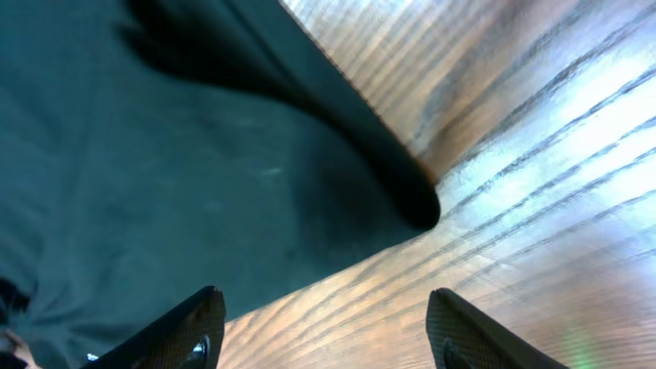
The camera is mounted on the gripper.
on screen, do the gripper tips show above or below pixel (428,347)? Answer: above
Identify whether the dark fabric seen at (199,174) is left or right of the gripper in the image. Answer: left
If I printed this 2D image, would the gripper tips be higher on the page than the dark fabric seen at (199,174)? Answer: no
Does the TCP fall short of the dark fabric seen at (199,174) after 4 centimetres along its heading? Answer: yes
